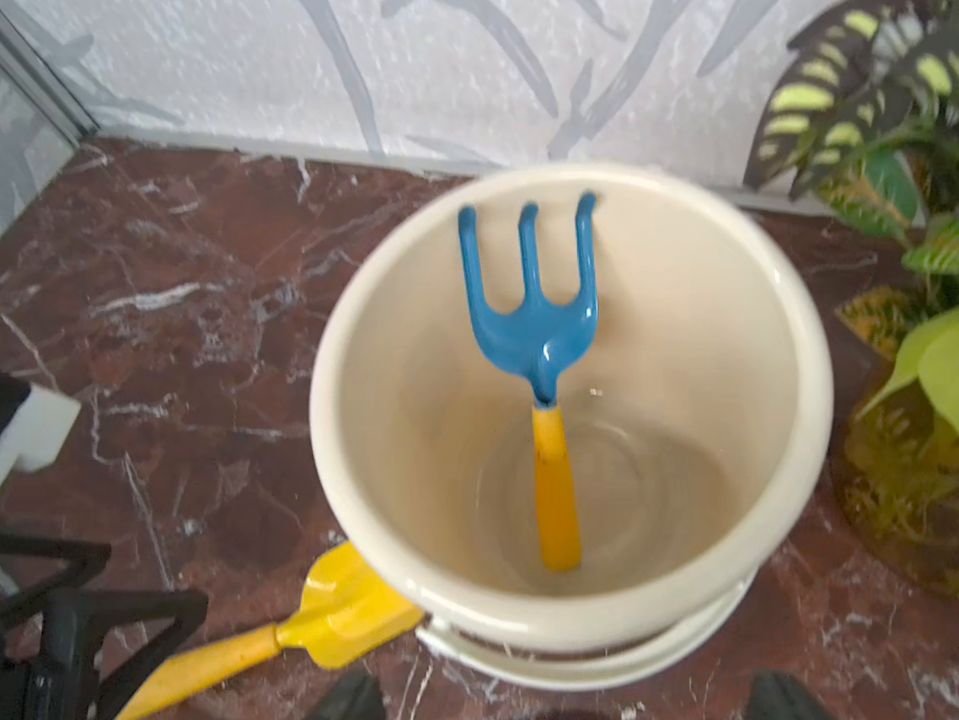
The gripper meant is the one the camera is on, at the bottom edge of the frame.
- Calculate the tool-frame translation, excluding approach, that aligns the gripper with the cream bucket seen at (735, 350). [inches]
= right: 3.4; down: 1.4
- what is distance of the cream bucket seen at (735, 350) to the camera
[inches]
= 11.6
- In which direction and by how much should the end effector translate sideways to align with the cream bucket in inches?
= right: 3.4
